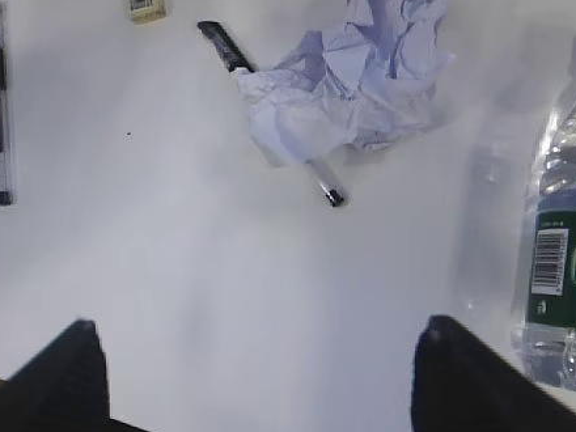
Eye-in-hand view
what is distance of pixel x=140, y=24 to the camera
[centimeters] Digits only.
42.8
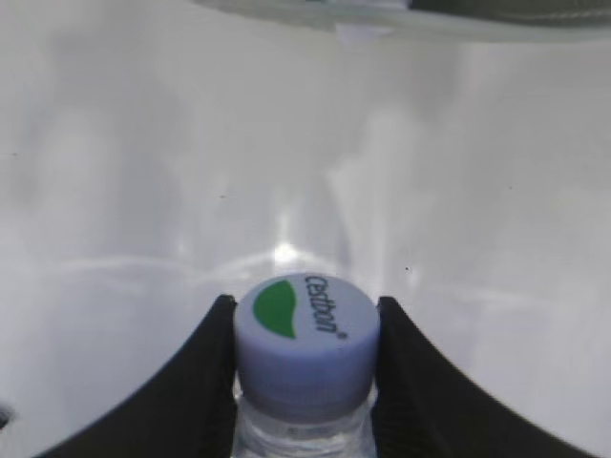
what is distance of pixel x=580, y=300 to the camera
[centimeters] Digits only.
21.7
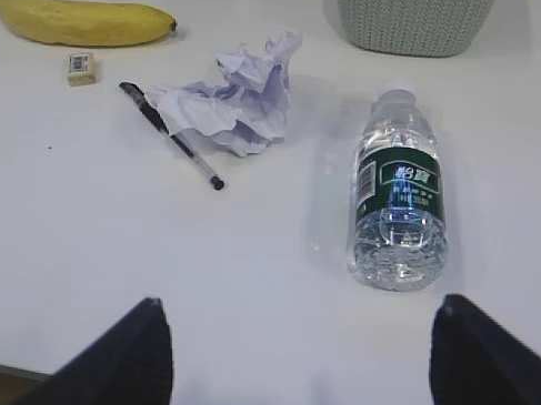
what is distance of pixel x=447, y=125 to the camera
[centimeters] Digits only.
46.4
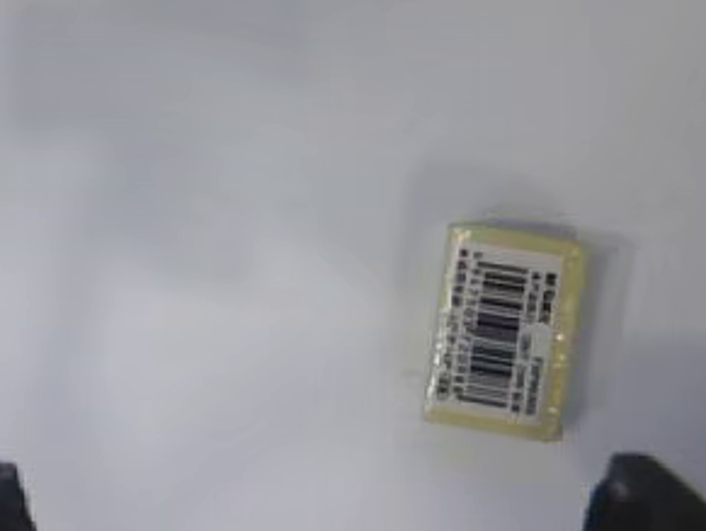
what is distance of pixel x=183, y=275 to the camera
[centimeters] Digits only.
20.5
